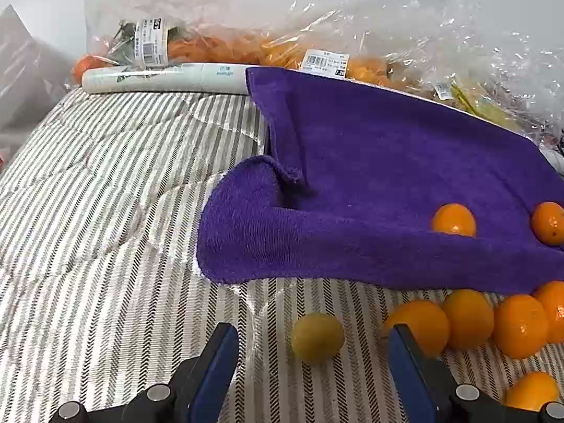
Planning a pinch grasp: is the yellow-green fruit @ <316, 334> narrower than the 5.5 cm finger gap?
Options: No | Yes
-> Yes
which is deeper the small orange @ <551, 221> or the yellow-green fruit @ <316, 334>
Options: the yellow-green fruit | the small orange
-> the small orange
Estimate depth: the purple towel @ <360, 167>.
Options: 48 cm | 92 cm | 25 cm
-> 25 cm
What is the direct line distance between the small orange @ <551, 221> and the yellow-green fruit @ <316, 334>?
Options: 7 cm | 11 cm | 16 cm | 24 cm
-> 24 cm
